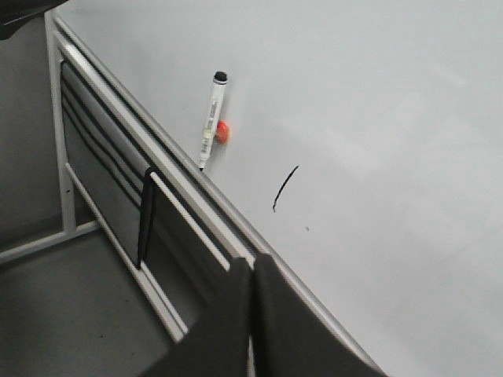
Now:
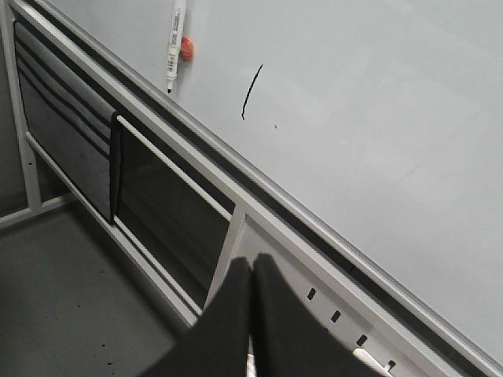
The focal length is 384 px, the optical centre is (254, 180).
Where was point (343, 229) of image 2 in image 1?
[374, 352]
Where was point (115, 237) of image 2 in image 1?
[139, 281]
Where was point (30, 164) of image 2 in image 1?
[68, 191]
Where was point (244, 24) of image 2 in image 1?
[282, 122]
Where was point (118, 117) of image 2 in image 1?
[151, 173]
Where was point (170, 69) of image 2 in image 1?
[204, 151]
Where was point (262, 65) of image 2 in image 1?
[298, 166]
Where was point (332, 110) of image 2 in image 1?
[371, 230]
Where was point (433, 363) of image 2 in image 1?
out of view
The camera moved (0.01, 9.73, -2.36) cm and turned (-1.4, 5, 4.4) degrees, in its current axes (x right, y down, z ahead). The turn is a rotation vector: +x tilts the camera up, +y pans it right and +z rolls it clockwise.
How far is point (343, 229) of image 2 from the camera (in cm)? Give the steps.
Match in image 1: (374, 352)
Lens distortion: small
With the camera's turn undone = (374, 352) rotated by (1.4, -5, -4.4) degrees = (349, 329)
Parallax in y = 329 - 229 = 100 px
Pixels from centre = 329 - 180 = 149 px
Depth = (focal length * move down - pixels from centre * move ahead) / parallax = (384 * 9.73 - 149 * (-2.36)) / 100 = (3736.32 - (-351.64)) / 100 = 4087.96 / 100 = 40.9 cm
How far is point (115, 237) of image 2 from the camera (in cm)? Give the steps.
Match in image 1: (139, 281)
Lens distortion: small
With the camera's turn undone = (139, 281) rotated by (1.4, -5, -4.4) degrees = (110, 284)
Parallax in y = 284 - 237 = 47 px
Pixels from centre = 284 - 180 = 104 px
Depth = (focal length * move down - pixels from centre * move ahead) / parallax = (384 * 9.73 - 104 * (-2.36)) / 47 = (3736.32 - (-245.44)) / 47 = 3981.76 / 47 = 84.7 cm
